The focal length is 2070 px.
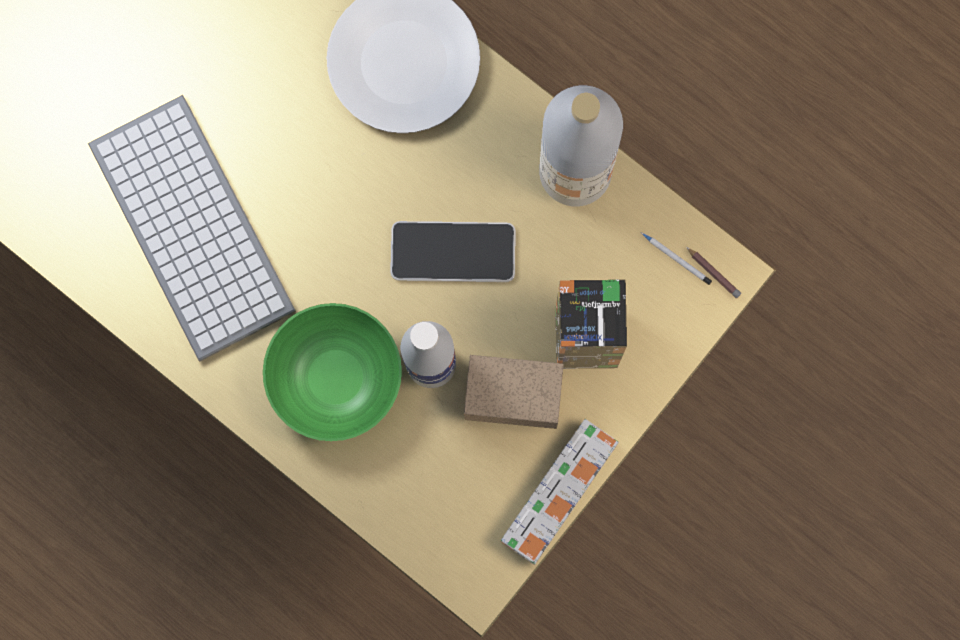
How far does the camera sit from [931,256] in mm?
3231

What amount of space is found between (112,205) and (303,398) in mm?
333

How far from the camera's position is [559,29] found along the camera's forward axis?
3.29m

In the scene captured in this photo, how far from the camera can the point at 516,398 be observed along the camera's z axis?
7.868 ft

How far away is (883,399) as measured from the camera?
3.20 m

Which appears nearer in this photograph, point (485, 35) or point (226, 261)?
point (226, 261)

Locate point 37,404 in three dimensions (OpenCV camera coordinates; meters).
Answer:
(-0.686, 0.131, 3.211)

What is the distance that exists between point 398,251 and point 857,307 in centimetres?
100.4

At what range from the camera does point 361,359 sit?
8.113 ft

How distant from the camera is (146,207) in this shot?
2491mm

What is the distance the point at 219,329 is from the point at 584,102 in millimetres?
554

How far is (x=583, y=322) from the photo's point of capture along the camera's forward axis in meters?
2.28

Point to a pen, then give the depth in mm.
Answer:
(678, 259), 2485 mm

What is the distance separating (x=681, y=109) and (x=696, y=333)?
0.87 m

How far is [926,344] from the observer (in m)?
3.21

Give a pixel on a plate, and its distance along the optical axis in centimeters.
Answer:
(403, 62), 252.8 centimeters

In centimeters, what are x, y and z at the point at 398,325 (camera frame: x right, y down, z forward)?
(-9.8, 0.7, 248.4)
